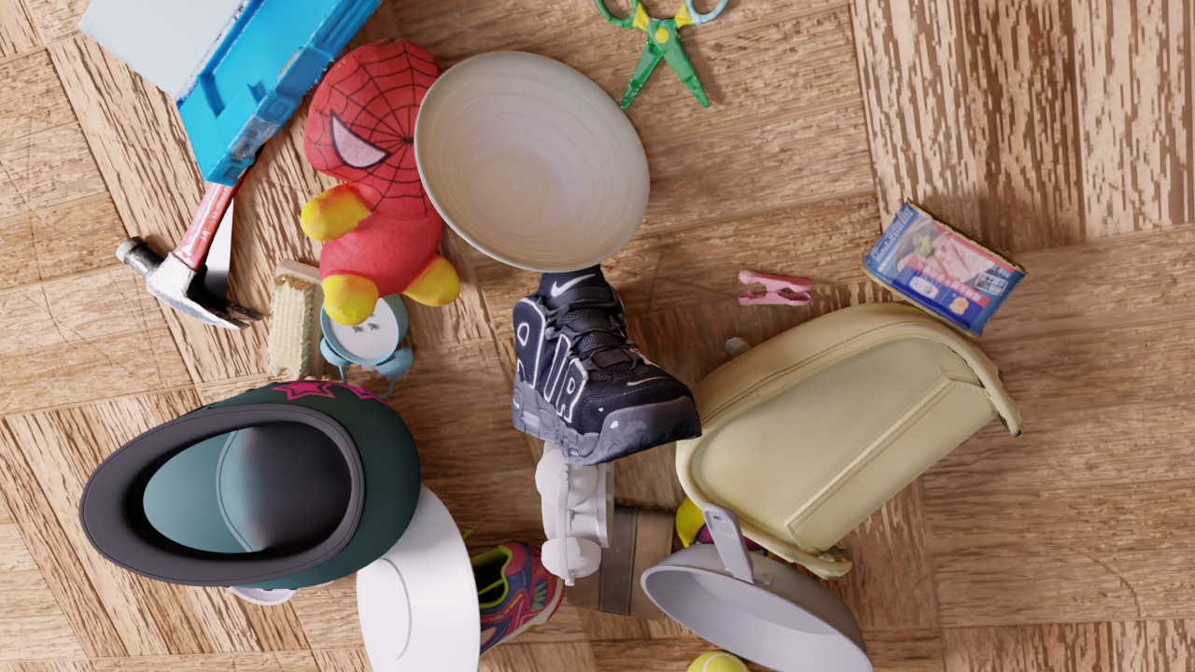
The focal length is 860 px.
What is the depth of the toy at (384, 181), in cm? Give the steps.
Endpoints: (349, 52), (371, 314)
Physical span ≈ 20.3 cm
Span in the image = √((371 − 349)² + (314 − 52)²) = 263 px
Distance = focal length × physical span ÷ span in the image = 860 × 20.3 ÷ 263 = 66.4 cm
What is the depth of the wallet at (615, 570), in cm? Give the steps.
Endpoints: (629, 507), (613, 614)
Physical span ≈ 10.1 cm
Span in the image = √((629 − 613)² + (614 − 507)²) = 108 px
Distance = focal length × physical span ÷ span in the image = 860 × 10.1 ÷ 108 = 80.4 cm
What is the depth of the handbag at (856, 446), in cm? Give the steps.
Endpoints: (698, 507), (936, 318)
Physical span ≈ 23.1 cm
Span in the image = √((936 − 698)² + (507 − 318)²) = 304 px
Distance = focal length × physical span ÷ span in the image = 860 × 23.1 ÷ 304 = 65.3 cm
